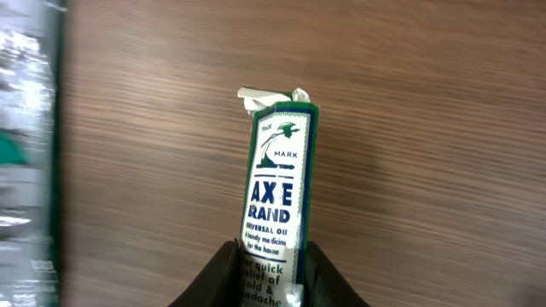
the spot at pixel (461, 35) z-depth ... 5.7 in.
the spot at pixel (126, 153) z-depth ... 6.8 in.
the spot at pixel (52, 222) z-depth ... 7.0 in.
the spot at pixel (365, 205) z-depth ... 6.0 in.
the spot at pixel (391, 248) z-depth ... 6.0 in.
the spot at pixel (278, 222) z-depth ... 3.1 in.
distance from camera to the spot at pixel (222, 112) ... 6.4 in.
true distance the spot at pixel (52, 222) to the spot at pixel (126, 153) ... 2.7 in.
